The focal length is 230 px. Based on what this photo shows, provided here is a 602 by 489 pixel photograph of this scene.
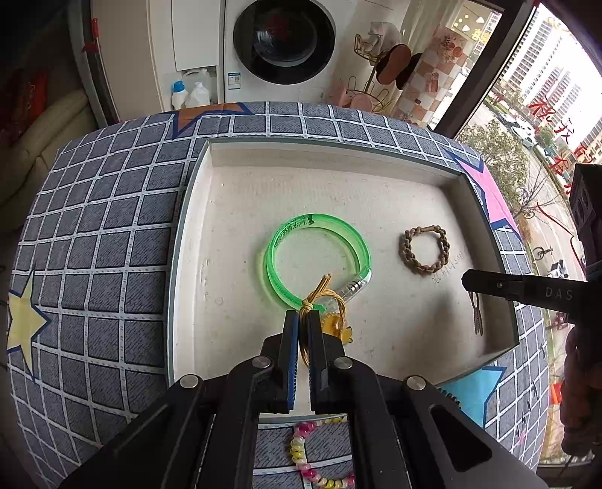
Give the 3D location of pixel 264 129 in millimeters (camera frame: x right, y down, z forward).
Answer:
(-45, -147, 236)

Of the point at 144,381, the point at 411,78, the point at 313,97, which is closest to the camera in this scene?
the point at 144,381

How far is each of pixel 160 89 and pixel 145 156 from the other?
887mm

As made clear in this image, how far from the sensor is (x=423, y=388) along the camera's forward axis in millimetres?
59

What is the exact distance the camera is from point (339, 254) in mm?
182

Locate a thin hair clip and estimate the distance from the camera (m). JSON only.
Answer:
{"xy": [476, 316], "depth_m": 0.172}

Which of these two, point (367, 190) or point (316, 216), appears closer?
point (316, 216)

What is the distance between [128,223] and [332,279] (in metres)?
0.188

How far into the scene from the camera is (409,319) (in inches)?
6.66

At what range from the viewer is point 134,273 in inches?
5.96

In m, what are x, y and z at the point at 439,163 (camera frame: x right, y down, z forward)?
(0.198, -0.137, 0.276)

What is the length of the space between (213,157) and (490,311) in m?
0.320

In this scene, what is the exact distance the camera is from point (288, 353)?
0.278 feet

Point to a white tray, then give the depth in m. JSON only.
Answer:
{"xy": [195, 211], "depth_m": 0.161}

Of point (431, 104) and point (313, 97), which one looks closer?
point (431, 104)

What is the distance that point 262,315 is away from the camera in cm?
15.5

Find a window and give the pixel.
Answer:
(545, 113)

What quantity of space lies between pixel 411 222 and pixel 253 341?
17.9 cm

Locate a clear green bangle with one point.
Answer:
(319, 258)

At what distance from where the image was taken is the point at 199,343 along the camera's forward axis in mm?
140

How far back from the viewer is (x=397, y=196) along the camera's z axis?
0.731 ft

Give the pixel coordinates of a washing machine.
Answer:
(284, 41)

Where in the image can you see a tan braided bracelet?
[424, 250]
